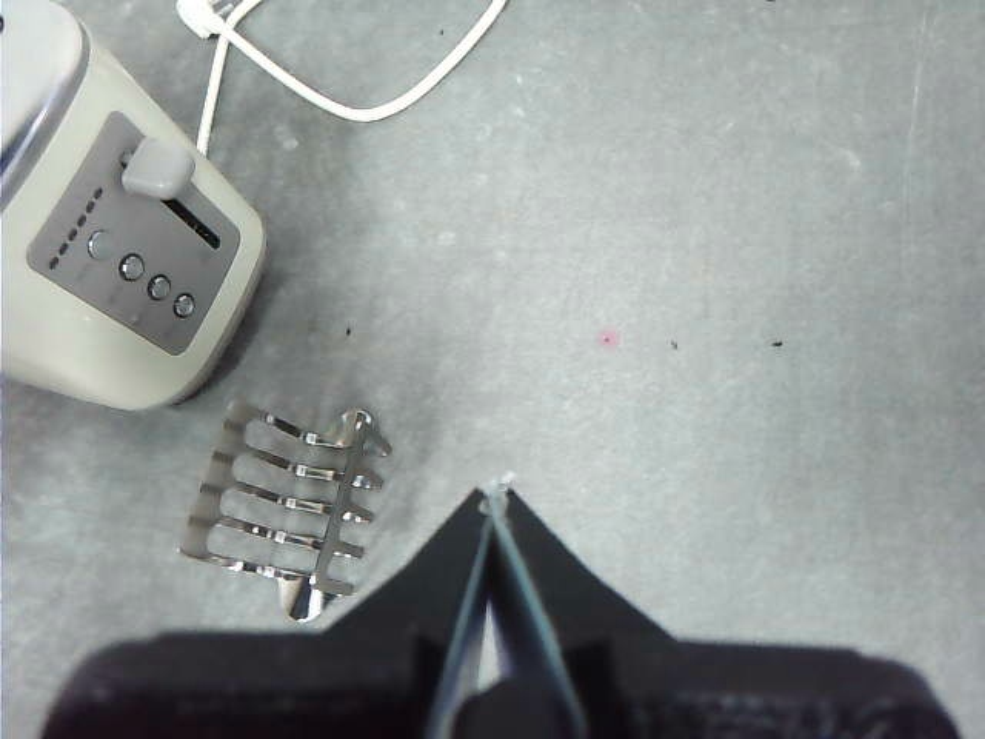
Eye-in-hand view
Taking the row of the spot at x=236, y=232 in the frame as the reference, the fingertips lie below it.
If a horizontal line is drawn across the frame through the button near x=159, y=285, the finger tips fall below it.
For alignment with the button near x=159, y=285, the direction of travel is left.
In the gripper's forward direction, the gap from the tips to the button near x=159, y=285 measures 23.0 cm.
